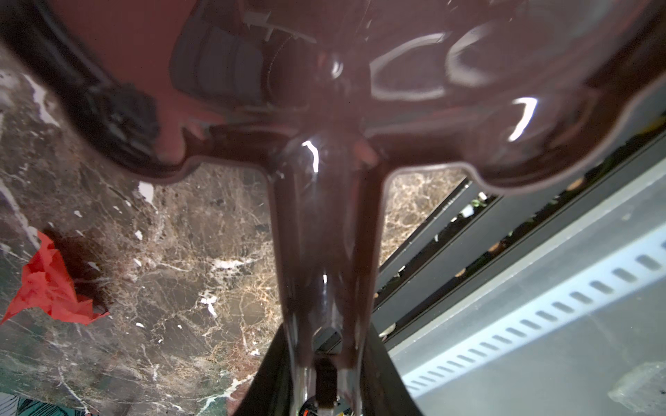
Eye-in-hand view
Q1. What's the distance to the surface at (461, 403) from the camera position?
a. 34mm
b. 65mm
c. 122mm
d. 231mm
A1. d

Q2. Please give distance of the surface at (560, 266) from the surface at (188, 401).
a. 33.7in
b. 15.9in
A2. b

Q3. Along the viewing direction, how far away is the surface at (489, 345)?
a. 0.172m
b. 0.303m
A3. a

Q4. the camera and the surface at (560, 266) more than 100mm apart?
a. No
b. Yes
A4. b

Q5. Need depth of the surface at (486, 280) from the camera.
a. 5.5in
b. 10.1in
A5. a

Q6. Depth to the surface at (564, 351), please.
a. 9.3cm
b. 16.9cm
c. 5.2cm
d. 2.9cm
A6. b

